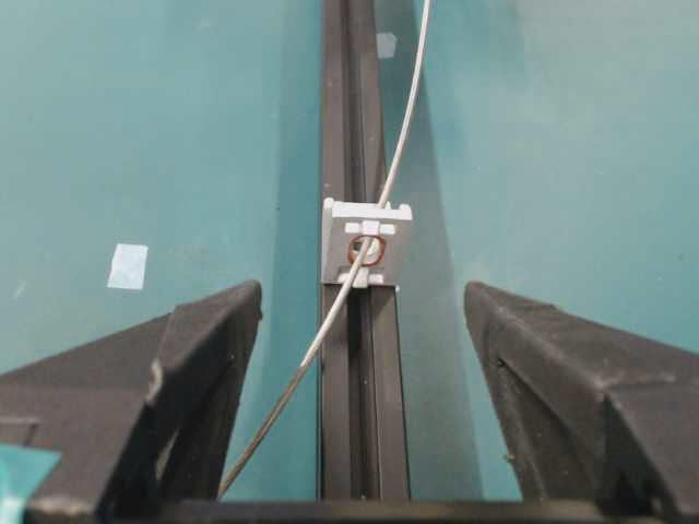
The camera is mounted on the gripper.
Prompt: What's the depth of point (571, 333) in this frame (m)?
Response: 0.108 meters

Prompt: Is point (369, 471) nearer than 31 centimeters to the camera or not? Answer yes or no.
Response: yes

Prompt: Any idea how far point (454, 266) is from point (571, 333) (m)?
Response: 0.134 meters

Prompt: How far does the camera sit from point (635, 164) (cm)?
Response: 28.5 centimeters

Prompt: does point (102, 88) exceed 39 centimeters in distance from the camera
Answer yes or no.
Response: no

